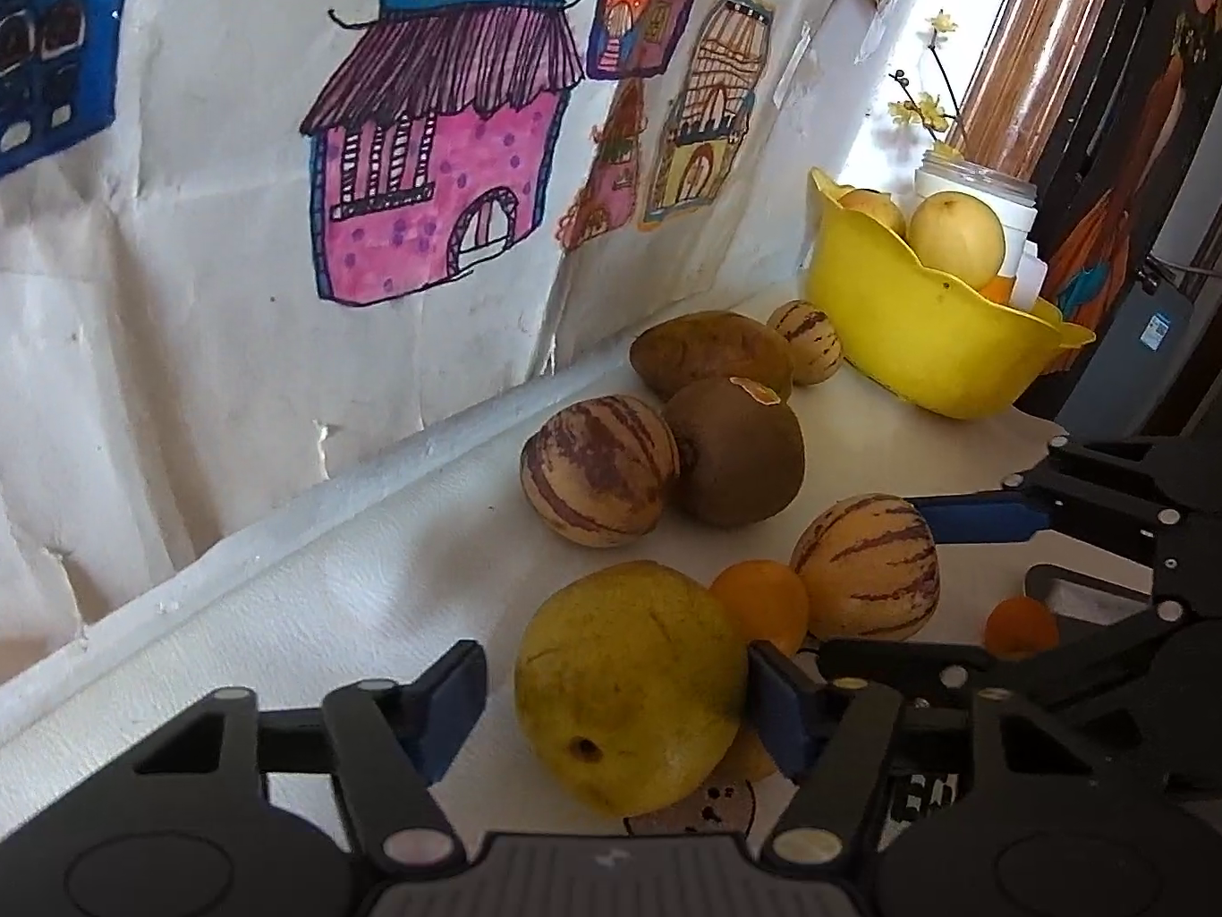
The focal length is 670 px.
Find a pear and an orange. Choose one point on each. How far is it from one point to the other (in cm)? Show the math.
Pear: pixel (630, 683), depth ≈ 12.2 cm
Orange: pixel (761, 603), depth ≈ 18.8 cm
Offset in the image plane ≈ 4.0 cm
Depth offset = 18.8 − 12.2 = 6.6 cm
Straight-line distance = √(offset in the image plane² + depth offset²) = √(4.0² + 6.6²) = 7.7 cm
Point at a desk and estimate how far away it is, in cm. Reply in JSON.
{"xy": [428, 554], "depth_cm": 19.4}
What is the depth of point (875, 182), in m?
0.444
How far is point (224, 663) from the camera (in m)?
0.143
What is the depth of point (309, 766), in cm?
8.7
